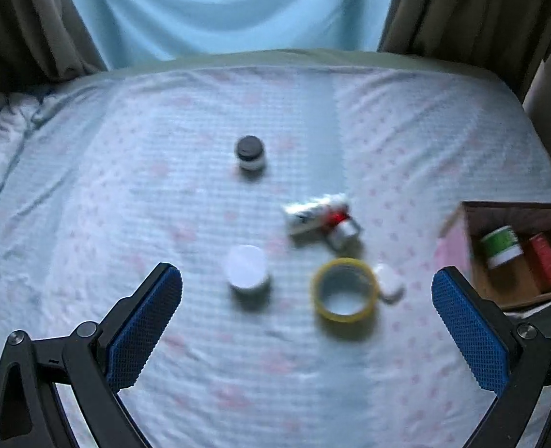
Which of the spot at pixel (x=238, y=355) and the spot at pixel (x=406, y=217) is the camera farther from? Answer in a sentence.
Checking the spot at pixel (x=238, y=355) against the spot at pixel (x=406, y=217), the farther from the camera turns out to be the spot at pixel (x=406, y=217).
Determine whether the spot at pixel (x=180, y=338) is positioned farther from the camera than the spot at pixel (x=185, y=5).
no
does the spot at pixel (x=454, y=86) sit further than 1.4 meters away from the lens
no
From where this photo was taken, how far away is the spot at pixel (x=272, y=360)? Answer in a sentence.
Looking through the camera, the spot at pixel (x=272, y=360) is about 0.398 meters away.
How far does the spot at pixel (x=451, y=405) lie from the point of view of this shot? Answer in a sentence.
In camera coordinates, the spot at pixel (x=451, y=405) has a depth of 0.326 meters.
